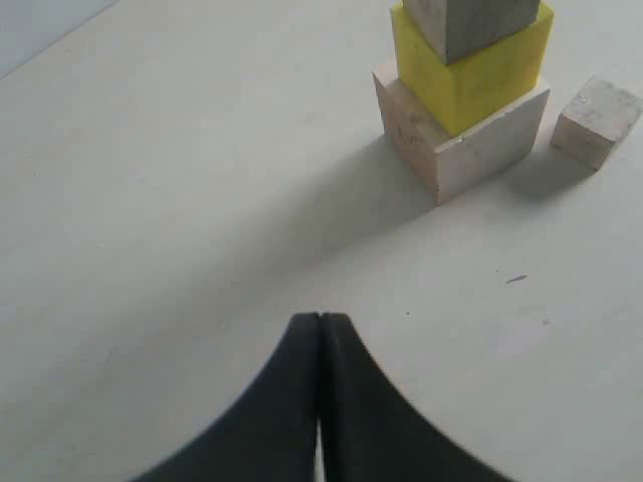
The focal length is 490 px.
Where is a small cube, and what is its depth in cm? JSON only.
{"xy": [604, 110], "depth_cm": 32.9}
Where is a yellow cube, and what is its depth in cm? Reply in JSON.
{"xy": [463, 90], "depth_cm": 26.6}
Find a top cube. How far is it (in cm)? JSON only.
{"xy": [458, 27], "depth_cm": 23.3}
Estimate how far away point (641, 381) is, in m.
0.302
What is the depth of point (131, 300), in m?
0.402
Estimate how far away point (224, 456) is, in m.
0.062
